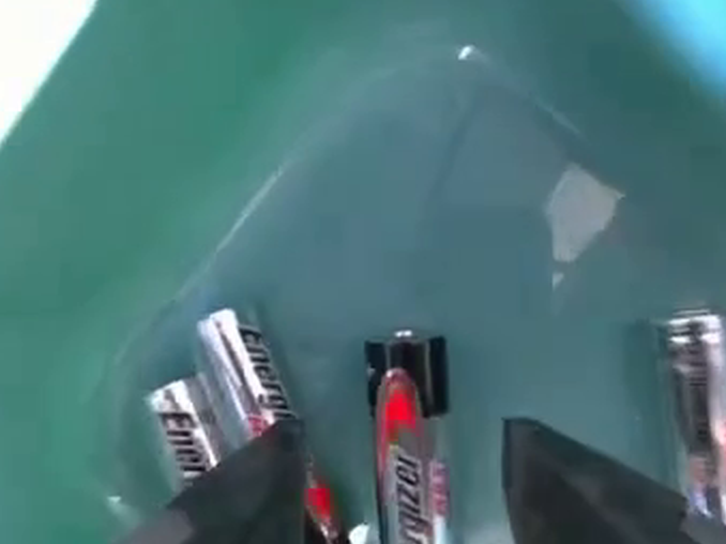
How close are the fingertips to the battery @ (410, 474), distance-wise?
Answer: 0.4 in.
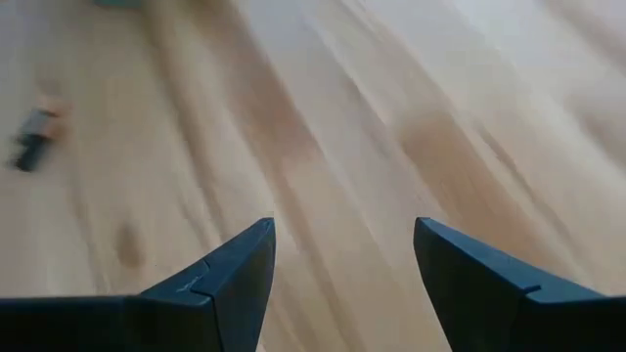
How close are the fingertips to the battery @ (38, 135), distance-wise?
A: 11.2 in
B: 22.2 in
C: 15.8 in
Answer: A
